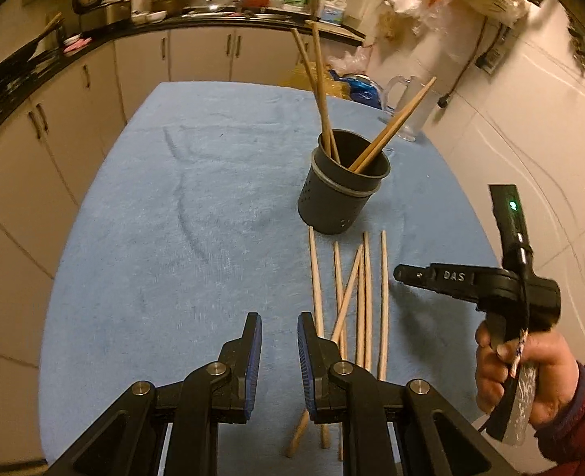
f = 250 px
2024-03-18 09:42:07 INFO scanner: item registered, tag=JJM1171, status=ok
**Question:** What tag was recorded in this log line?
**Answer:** The recorded tag was JJM1171.

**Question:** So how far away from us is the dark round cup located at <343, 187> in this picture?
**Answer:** 0.238 m

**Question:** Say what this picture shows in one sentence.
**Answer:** A hand holds a black gripper tool near a blue-gray table with thin wooden sticks lying on it and a dark cup holding a few more.

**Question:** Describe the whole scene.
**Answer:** A blue-gray table stands in a kitchen, with light cabinets and dark countertops behind it and to the left. Several thin wooden sticks lie on the table in front of a dark cup that holds more sticks. On the right, a person's hand grips a black handheld device, and black gripper fingers reach in from the bottom of the view.

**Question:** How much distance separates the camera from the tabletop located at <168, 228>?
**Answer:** 0.254 m

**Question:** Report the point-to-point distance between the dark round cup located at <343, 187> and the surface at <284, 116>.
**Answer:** 0.280 m

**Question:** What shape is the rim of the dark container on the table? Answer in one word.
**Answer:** Round

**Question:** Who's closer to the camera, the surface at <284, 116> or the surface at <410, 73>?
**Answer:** The surface at <284, 116>

